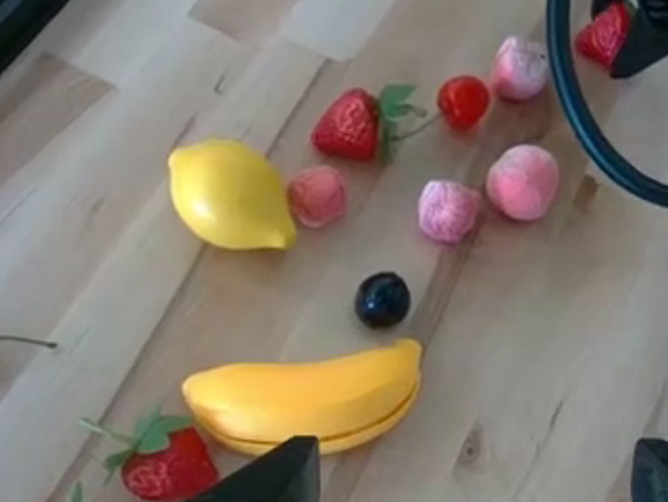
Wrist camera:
1. Can you estimate how wide the lemon near (229, 192) actually is? Use cm. Leave out the unit.
4.5
2. Distance, the red strawberry near (600, 40) to the lemon near (229, 192)? Use cm. Leave out the unit.
21.2
3. Work out whether the red strawberry near (600, 40) or the lemon near (229, 192) is the more distant one.
red strawberry
4. Looking at this photo, what's the depth of the banana near (340, 400)? Use cm. Leave out the unit.
25.5
